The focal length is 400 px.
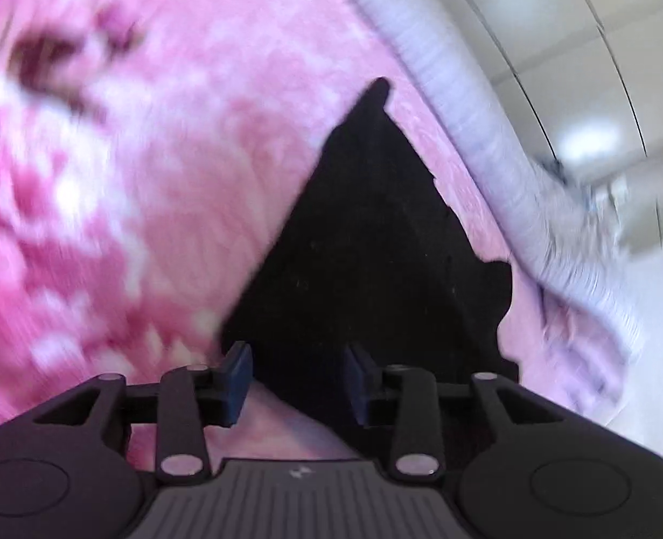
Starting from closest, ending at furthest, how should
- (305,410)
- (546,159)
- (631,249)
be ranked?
(305,410) → (631,249) → (546,159)

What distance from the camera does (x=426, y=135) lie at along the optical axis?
663 millimetres

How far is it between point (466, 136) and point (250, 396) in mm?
746

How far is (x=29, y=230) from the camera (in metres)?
0.117

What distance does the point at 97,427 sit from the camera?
0.216 ft

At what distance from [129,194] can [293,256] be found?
0.106 m

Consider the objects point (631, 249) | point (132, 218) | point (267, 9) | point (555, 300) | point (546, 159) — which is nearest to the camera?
point (132, 218)

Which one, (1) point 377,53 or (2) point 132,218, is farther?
(1) point 377,53

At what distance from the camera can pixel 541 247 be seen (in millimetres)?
905

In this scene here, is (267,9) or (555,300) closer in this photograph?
(267,9)

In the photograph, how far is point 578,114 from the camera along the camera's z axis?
6.255 ft

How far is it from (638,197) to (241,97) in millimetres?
2473

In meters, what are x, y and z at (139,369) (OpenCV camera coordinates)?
(-0.075, 0.040, 0.141)

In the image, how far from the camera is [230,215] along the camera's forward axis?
0.706 ft

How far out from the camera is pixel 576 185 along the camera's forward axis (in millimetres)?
1812

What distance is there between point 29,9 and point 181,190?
13.5 cm

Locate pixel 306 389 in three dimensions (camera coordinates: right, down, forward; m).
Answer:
(-0.013, 0.063, 0.205)

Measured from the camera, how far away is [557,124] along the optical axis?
6.524 feet

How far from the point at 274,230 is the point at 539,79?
89.12 inches

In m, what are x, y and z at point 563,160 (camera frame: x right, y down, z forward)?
(1.451, -0.654, 2.120)

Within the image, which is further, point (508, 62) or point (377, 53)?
point (508, 62)

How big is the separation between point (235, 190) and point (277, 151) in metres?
0.067

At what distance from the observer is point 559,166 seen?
1874mm
